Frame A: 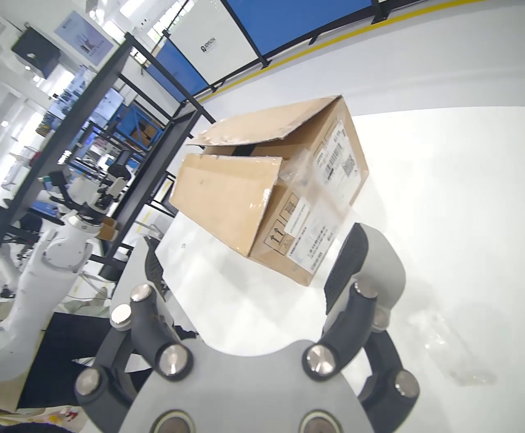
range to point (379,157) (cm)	35.2
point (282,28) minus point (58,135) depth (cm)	137.5
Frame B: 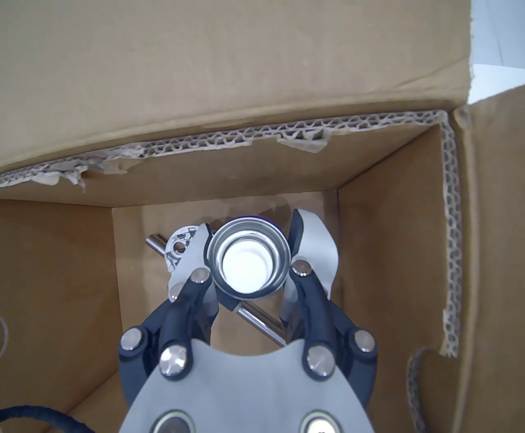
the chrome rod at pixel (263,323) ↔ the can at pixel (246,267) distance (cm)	15.6
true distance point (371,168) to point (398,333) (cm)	9.9
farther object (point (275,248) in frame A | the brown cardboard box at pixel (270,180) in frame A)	point (275,248) in frame A
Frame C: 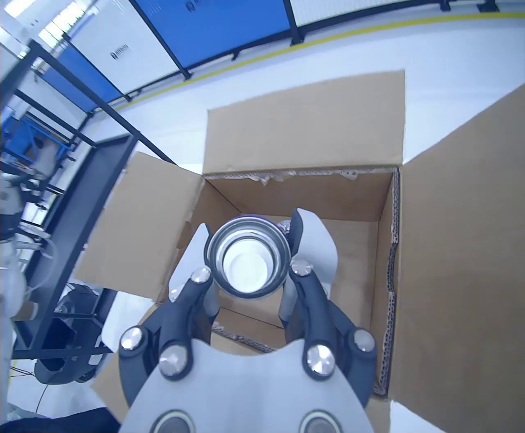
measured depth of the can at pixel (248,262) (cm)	9.3
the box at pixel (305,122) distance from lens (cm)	27.7
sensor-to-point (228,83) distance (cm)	194.0
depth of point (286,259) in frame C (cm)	9.5
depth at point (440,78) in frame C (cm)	107.8
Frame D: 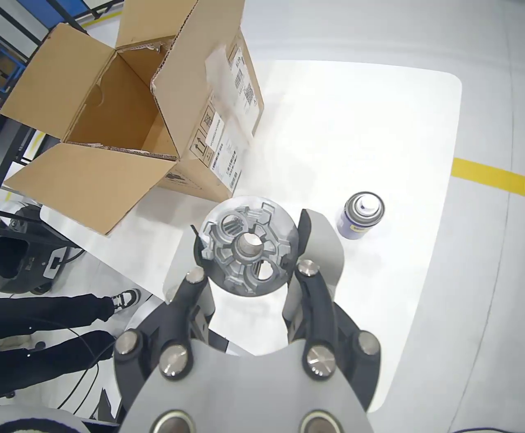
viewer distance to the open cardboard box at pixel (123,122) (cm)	45.1
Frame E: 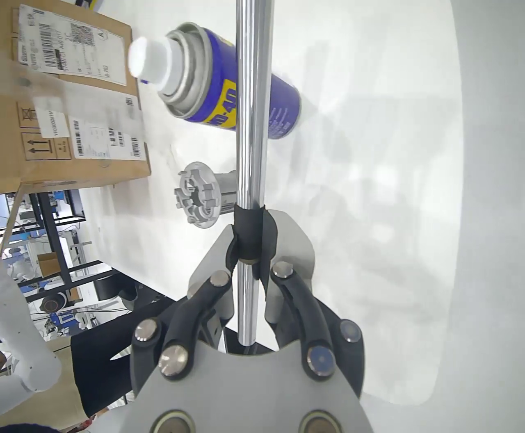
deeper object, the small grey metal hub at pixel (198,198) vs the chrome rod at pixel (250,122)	small grey metal hub
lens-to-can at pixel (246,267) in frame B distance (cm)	9.5
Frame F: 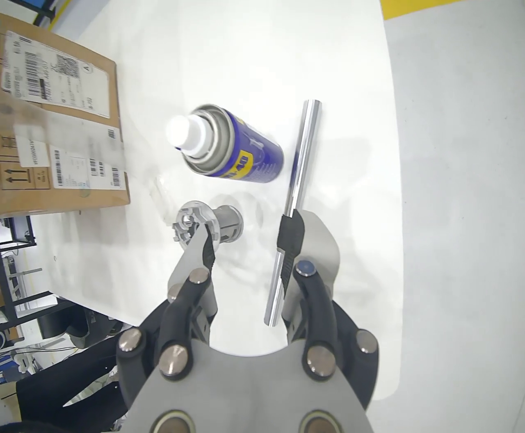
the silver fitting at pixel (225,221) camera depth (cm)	20.3
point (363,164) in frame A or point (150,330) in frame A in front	point (150,330) in frame A
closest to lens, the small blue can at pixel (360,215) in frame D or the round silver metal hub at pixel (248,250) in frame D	round silver metal hub
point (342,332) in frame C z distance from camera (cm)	7.3
